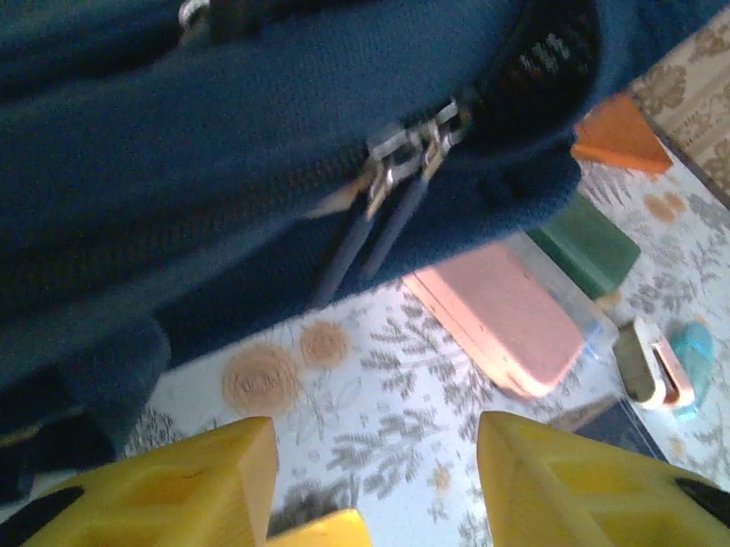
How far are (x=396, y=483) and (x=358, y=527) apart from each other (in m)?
0.039

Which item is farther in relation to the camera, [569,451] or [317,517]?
[317,517]

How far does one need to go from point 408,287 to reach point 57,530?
10.06 inches

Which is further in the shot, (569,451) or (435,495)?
(435,495)

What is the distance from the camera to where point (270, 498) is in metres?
0.091

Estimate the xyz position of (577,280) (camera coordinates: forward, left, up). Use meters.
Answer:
(0.349, -0.165, -0.005)

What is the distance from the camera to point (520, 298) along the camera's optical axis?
0.292 meters

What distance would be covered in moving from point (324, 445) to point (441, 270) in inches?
4.91

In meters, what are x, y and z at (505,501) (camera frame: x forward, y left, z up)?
(0.077, -0.024, -0.040)

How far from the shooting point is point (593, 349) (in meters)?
0.306

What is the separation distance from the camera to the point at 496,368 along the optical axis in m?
0.274

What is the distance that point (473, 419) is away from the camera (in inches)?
10.49

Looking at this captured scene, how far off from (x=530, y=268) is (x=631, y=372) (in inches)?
4.15

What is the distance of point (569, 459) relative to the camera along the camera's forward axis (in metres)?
0.071

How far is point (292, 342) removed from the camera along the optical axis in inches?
9.89

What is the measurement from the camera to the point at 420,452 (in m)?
0.244

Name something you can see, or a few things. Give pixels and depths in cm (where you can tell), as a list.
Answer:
- pink case (502, 312): 27.8 cm
- student bag (229, 172)
